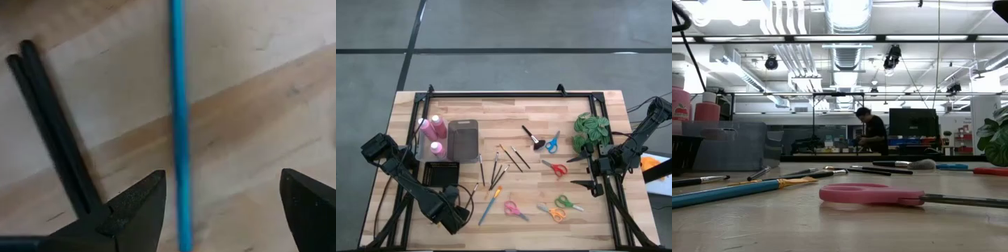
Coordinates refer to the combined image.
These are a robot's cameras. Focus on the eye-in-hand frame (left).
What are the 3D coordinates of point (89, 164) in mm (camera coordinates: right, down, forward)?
(-36, 18, 125)

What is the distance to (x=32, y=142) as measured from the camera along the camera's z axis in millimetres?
125

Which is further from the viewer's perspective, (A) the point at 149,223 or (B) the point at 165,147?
(B) the point at 165,147

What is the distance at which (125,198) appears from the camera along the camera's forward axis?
78 mm

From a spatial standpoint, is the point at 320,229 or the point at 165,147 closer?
the point at 320,229

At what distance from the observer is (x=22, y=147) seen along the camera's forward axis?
12.7 centimetres

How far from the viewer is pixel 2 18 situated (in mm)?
111

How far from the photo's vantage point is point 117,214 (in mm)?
69

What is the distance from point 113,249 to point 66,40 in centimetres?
8.5

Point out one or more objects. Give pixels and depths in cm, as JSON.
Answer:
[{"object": "blue-handled paintbrush", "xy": [178, 124], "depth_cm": 11.1}]

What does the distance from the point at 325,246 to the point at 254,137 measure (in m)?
0.051

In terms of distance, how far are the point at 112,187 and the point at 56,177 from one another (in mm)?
26

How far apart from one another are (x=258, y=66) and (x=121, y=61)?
55mm

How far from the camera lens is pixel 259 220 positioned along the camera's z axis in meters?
0.120

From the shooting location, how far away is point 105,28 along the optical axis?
10.6 cm

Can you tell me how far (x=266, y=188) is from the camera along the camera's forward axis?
0.115 meters

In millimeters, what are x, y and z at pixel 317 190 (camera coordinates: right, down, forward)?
(47, 20, 77)

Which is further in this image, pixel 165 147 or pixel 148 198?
pixel 165 147
